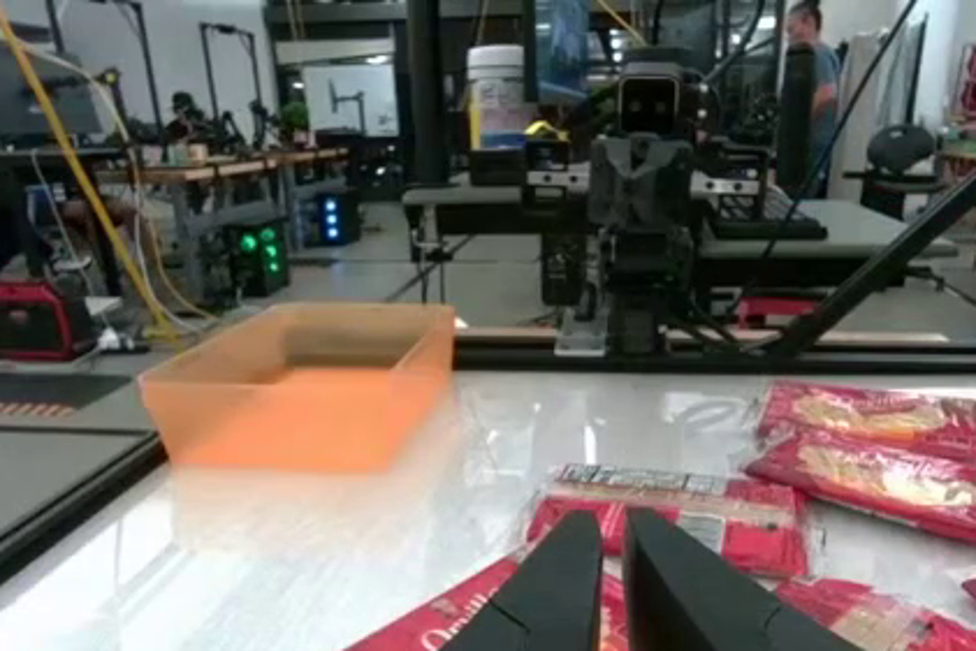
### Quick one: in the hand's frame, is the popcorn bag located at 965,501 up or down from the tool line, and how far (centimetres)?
The gripper should go 14.5 cm down.

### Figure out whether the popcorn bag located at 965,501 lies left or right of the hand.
That's right.

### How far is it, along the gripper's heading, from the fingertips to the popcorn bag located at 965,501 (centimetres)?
31.7 cm.

